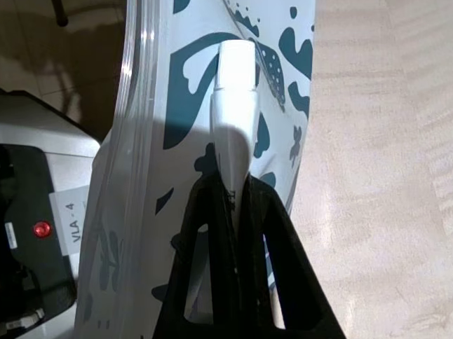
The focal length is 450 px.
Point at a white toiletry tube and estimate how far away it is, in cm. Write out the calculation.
Location: (233, 104)
Edges: (234, 39), (234, 212)
Size in pixels = 212 - 39 = 173 px
True size ≈ 4.2 cm
Distance = focal length * true size / size in pixels = 450 * 4.2 / 173 = 10.9 cm
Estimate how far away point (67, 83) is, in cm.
97.9
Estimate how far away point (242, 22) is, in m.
0.136
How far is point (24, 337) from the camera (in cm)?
71.5
